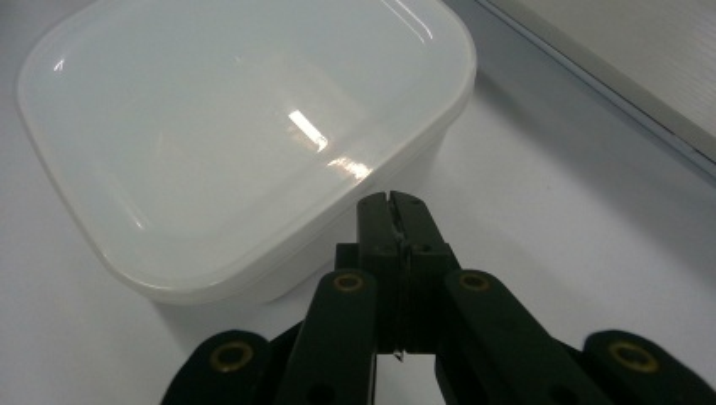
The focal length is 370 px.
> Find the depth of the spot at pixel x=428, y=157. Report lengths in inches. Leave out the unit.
6.7
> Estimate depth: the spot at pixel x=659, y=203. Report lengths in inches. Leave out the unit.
6.2
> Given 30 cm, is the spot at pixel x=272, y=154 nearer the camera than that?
Yes.
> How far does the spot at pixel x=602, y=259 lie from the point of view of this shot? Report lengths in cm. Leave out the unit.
15.1
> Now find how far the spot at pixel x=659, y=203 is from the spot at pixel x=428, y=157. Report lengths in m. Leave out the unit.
0.101
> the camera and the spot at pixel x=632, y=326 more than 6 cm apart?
Yes.
